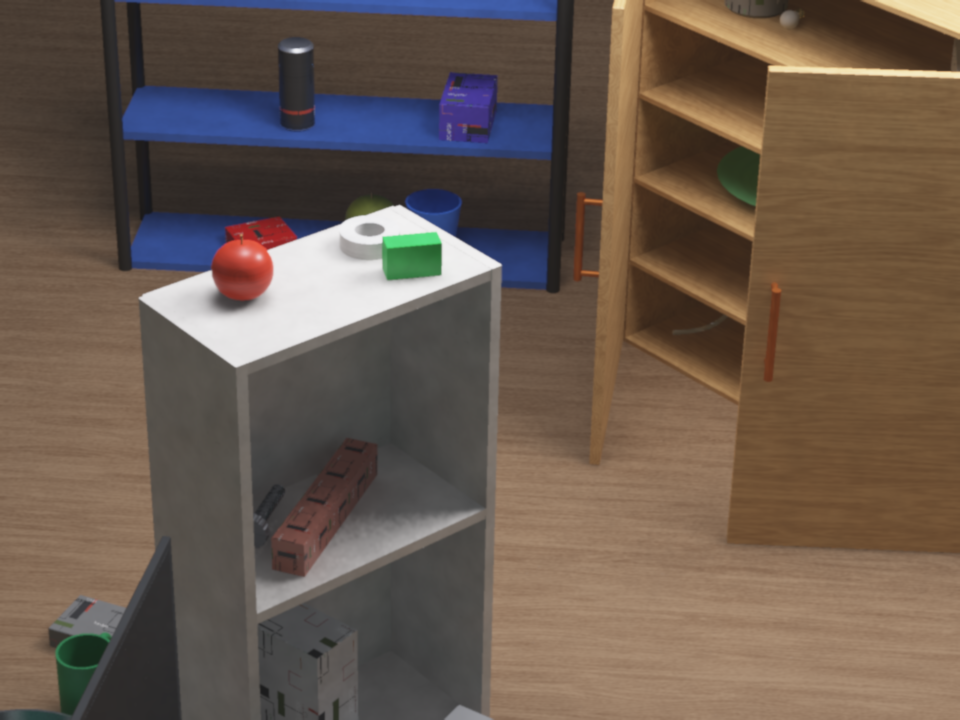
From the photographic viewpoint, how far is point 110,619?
9.098 ft

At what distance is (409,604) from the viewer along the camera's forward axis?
268.8 cm

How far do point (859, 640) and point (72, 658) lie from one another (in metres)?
0.941

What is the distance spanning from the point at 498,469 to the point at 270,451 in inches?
26.78

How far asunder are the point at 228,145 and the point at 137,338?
2.166 feet

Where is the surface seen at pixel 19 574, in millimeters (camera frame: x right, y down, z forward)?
(-575, 268, 2894)

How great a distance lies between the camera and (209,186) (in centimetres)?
382.8

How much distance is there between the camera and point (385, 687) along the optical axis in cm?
269.7

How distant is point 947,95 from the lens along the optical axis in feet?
8.673

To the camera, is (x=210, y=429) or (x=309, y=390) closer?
(x=210, y=429)

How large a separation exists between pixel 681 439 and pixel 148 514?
2.416 feet

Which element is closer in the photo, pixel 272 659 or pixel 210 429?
pixel 210 429

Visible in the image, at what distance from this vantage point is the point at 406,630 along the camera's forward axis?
2713 mm

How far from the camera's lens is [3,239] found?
3.655m

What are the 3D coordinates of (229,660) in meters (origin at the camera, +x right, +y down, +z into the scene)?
(-0.258, 0.309, 2.382)

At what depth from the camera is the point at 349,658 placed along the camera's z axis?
2.527m

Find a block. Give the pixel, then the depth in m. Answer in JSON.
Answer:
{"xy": [412, 255], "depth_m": 2.312}

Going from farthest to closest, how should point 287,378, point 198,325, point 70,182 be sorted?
point 70,182 > point 287,378 > point 198,325
